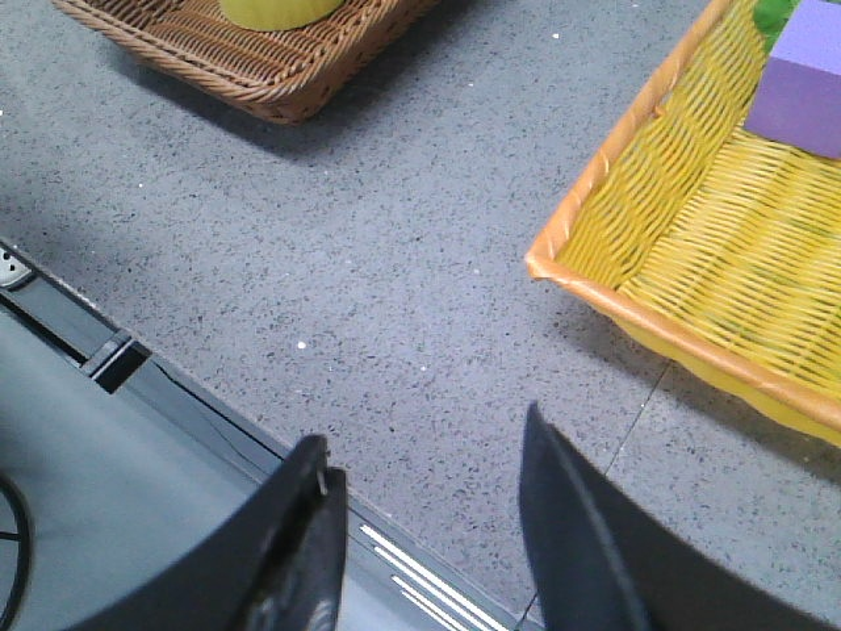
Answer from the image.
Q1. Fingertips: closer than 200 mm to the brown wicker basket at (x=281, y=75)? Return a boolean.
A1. False

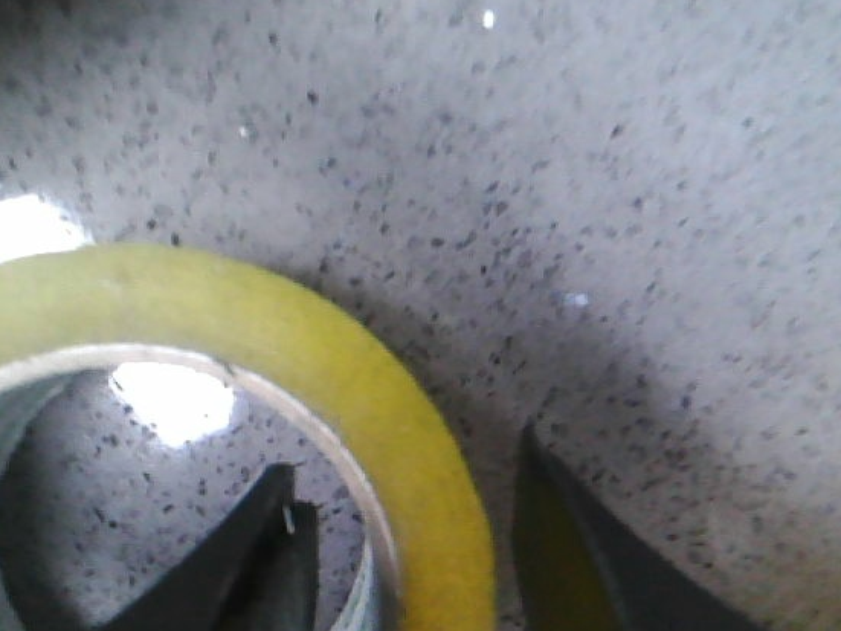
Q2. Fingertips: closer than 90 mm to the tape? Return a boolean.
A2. True

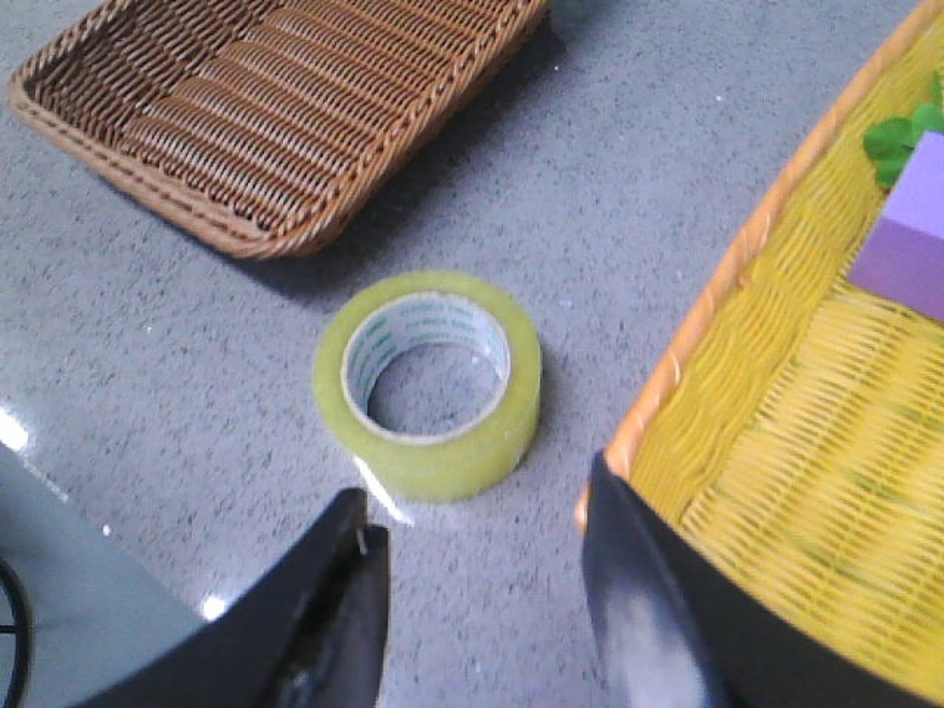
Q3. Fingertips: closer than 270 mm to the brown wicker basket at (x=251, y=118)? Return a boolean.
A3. False

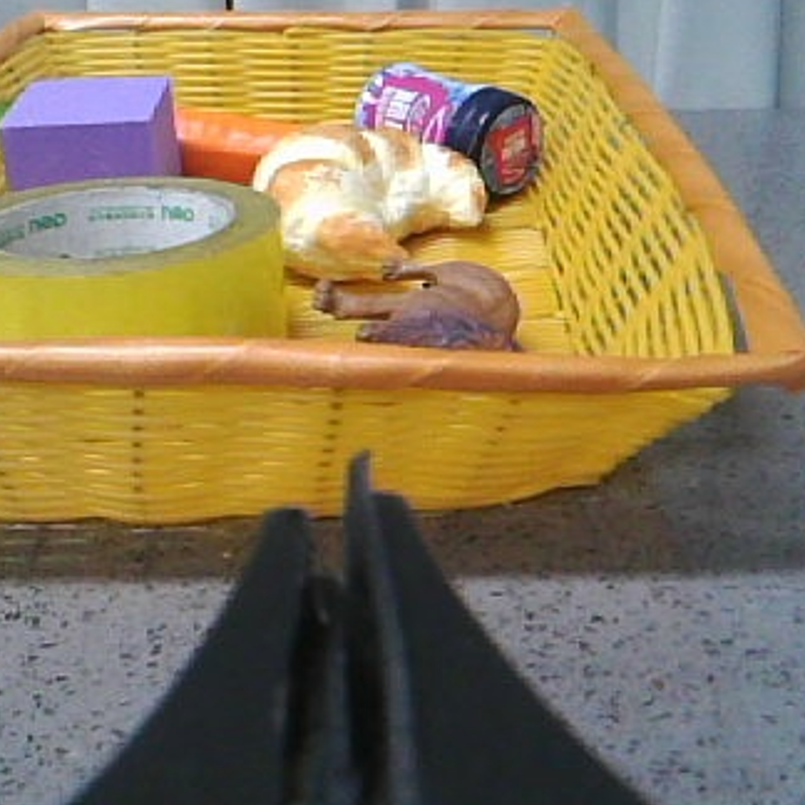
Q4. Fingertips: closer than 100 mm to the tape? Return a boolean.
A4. False

